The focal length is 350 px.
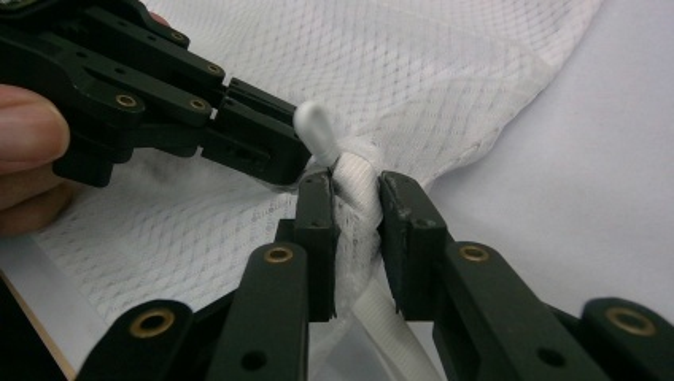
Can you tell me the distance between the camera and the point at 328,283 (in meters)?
0.07

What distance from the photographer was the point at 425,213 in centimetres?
7.7

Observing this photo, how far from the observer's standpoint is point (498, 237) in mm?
129

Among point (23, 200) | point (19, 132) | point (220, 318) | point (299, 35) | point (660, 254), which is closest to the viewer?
point (220, 318)

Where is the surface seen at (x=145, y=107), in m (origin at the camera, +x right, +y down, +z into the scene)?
(-0.062, -0.028, 0.112)

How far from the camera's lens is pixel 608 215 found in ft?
0.42

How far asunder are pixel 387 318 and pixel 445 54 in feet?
0.44

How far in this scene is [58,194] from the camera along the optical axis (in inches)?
6.16

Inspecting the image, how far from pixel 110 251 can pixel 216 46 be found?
0.437ft

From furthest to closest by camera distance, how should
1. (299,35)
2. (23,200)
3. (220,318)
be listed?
(299,35) > (23,200) > (220,318)

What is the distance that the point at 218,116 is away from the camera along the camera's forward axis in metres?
0.13

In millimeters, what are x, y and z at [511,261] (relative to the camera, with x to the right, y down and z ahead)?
(63, 25, 124)

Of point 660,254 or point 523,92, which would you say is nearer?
point 660,254

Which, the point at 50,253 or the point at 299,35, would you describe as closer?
the point at 50,253

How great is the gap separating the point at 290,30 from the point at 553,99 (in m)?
0.14

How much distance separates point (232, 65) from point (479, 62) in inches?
5.22

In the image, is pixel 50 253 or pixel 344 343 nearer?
pixel 344 343

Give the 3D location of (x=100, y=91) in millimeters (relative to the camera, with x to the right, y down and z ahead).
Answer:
(-69, -30, 101)

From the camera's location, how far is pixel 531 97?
0.16m

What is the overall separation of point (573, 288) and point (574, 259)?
0.035 feet

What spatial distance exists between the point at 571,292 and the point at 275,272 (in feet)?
0.35

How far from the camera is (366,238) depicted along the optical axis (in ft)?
0.31

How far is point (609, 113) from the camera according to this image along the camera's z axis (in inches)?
5.95
